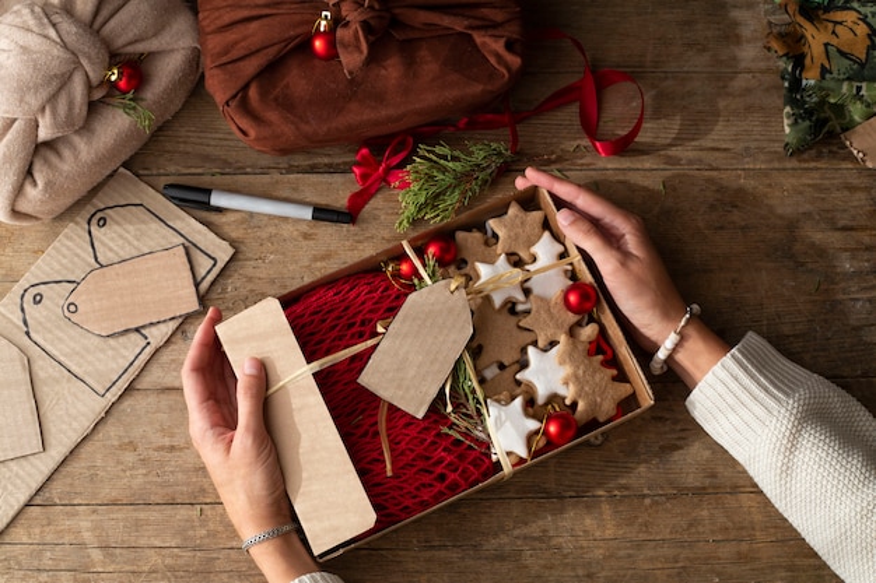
1. I need the length of the cedar sprig @ (448, 179).
0.099 meters
2. narrower than 0.03 meters, the gift tag with hole @ (420, 348)? (Y/N)
N
3. Edge to edge, how wide is the cedar sprig @ (448, 179)?
0.055 meters
4. I want to know how far the knit sweater cuff @ (745, 394) is from the camera.
0.821 meters
5. What gripper opening do I need for the knit sweater cuff @ (745, 394)?
0.073 meters
6. Figure out the length of the gift tag with hole @ (420, 348).
0.088 meters
